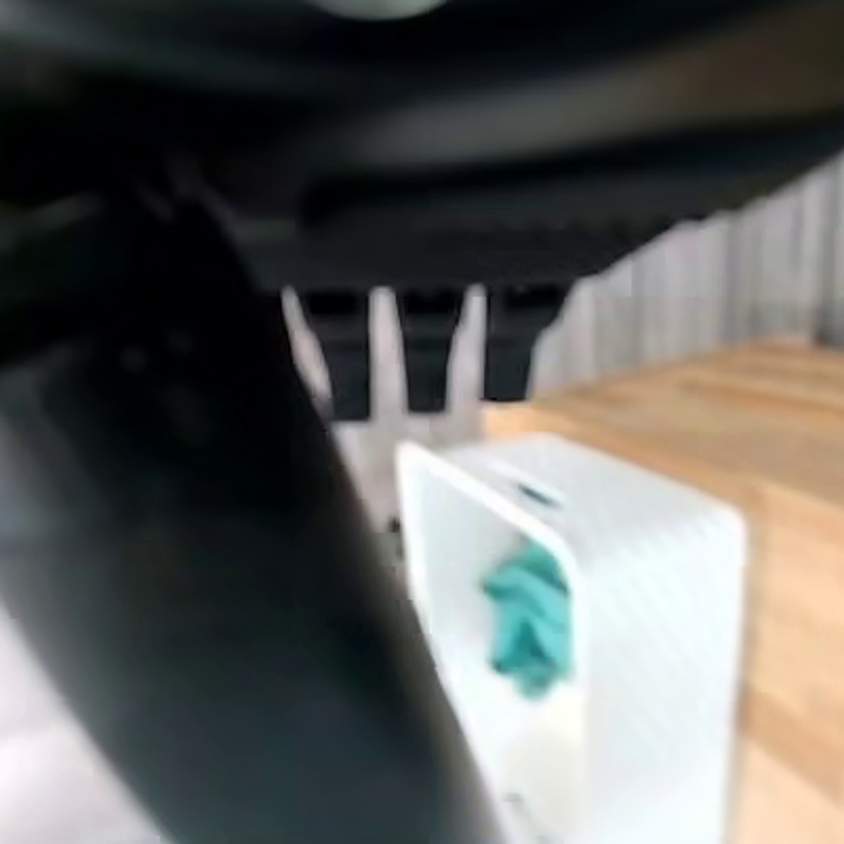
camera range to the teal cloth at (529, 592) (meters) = 0.553
